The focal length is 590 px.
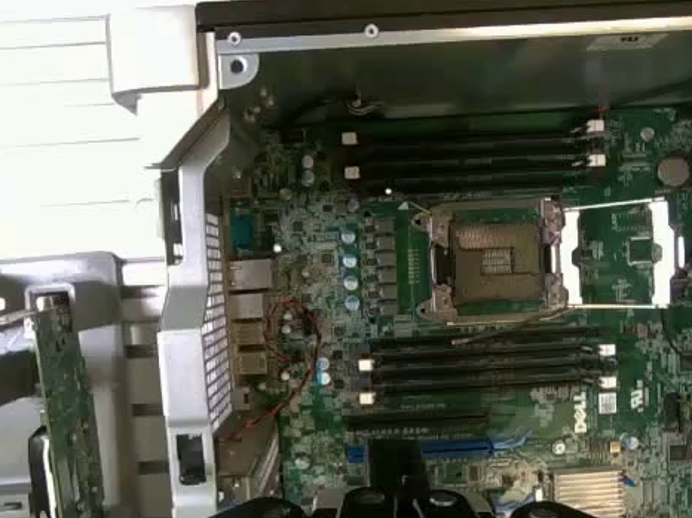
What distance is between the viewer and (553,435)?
1.189 feet

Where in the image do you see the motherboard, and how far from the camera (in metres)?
[321,260], 0.365 metres

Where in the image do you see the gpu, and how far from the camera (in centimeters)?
[67, 425], 31.9 centimeters

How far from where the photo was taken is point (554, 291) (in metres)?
0.36

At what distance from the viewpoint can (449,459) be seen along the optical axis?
362 millimetres

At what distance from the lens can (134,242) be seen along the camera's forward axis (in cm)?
38.7

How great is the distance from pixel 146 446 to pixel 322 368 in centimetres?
13.5

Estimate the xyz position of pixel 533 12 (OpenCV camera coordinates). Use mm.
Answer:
(68, -89, 218)

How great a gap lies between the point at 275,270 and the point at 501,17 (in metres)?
0.20

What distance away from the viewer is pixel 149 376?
15.13 inches

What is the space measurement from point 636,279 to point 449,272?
0.387 ft

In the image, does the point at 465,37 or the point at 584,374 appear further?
the point at 584,374

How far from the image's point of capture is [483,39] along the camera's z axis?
0.22 m

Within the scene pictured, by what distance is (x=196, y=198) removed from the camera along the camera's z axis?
0.23 meters

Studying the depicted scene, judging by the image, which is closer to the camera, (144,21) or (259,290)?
(144,21)

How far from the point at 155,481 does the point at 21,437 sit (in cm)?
9.2

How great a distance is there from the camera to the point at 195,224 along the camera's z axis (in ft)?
0.76

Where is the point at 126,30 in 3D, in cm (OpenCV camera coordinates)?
(-7.9, -8.2, 21.7)

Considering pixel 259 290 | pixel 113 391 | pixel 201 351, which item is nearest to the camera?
pixel 201 351
